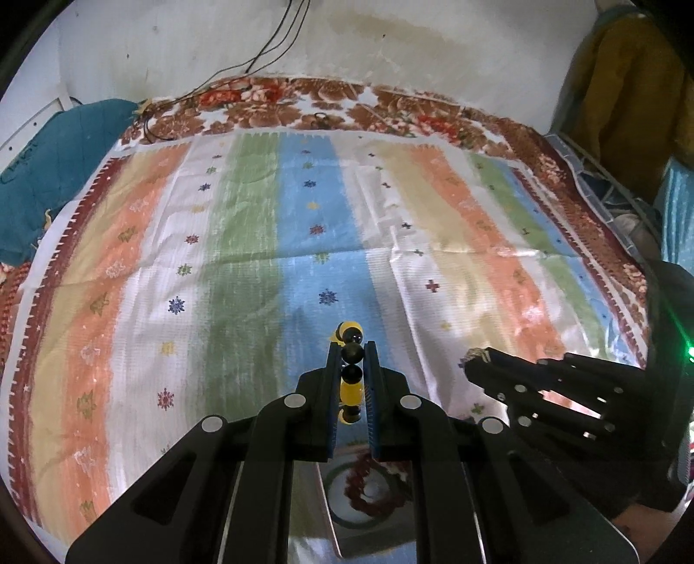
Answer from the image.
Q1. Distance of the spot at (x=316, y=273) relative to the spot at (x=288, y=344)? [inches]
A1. I get 4.0 in.

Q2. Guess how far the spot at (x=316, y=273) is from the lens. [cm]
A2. It's about 33.8 cm away.

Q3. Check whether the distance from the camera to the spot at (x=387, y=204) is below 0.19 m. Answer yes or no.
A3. no

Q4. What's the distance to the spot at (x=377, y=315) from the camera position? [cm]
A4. 31.7 cm, roughly.

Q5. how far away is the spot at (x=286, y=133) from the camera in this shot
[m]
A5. That's 0.553 m.

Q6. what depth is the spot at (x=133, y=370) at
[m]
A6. It's about 0.211 m away.

